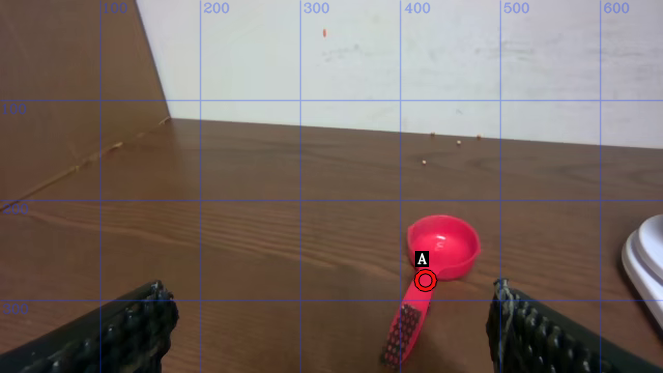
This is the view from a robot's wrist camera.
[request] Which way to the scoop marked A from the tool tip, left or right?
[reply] right
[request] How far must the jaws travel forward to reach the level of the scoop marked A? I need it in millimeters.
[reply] 154
